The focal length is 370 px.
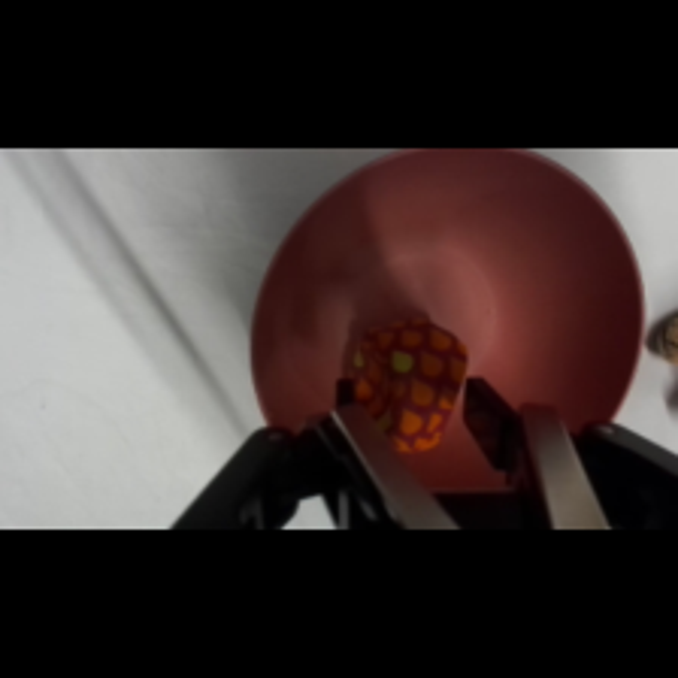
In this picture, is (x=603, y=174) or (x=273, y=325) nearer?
(x=273, y=325)

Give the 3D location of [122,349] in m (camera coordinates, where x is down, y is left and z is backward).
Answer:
(0.004, 0.128, -0.216)

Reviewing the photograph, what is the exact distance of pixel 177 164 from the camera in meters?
0.190

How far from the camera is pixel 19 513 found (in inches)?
9.58

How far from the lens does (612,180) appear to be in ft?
0.640

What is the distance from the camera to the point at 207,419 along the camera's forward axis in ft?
0.750

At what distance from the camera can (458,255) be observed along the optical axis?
201 millimetres

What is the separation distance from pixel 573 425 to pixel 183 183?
23.5 centimetres

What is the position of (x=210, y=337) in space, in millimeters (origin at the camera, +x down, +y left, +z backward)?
(-4, 76, -215)

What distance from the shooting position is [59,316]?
21.0cm

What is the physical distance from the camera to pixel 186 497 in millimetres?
243

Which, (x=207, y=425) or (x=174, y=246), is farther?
(x=207, y=425)

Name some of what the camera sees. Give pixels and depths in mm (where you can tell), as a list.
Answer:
- red ball (407, 382)
- pink bowl (531, 258): 186 mm

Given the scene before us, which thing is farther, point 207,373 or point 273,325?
point 207,373

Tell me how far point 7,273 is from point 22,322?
1.09 inches

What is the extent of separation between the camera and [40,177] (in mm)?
191

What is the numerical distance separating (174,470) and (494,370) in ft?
0.693

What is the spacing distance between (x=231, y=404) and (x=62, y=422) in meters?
0.106
